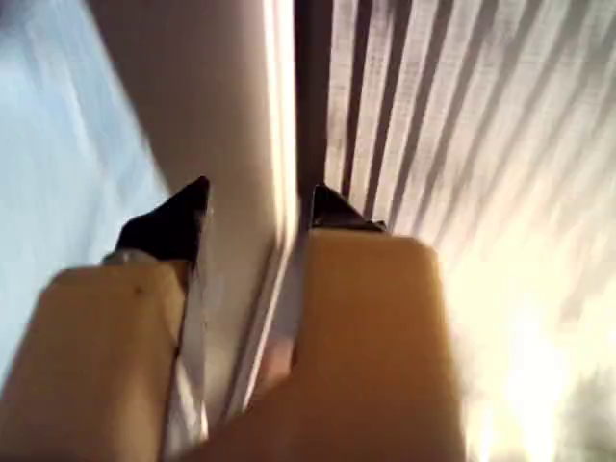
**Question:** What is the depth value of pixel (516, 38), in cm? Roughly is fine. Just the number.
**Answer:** 56

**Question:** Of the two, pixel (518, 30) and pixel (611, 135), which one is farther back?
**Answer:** pixel (611, 135)

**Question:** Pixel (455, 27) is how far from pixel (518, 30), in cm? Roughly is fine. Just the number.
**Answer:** 7

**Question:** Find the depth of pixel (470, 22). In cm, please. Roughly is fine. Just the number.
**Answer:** 56

